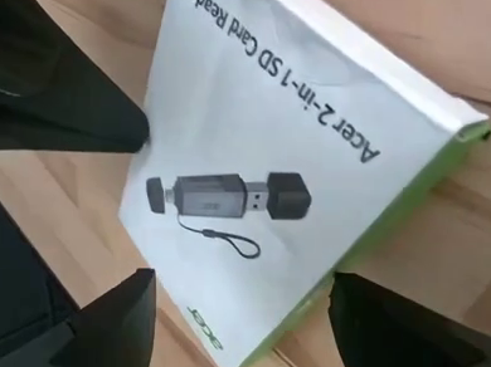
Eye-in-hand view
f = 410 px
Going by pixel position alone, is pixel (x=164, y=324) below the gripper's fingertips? yes
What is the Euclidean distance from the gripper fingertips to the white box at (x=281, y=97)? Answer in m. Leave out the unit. 0.049
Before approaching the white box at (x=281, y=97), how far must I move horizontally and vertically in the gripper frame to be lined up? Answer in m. 0.007 to the right / 0.048 up
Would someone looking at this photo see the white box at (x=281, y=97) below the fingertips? no
